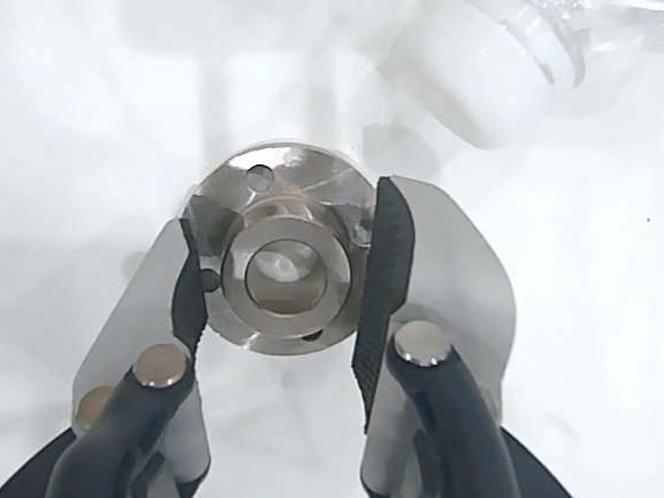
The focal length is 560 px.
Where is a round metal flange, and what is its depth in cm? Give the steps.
Position in the image: (283, 219)
Edge pixels: (279, 143), (279, 354)
Size in the image = 354 - 143 = 211 px
Actual size ≈ 4.8 cm
Distance from the camera = focal length × actual size / size in the image = 560 × 4.8 / 211 = 12.7 cm
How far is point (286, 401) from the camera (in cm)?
16.2
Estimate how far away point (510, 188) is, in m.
0.15
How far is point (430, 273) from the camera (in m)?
0.10
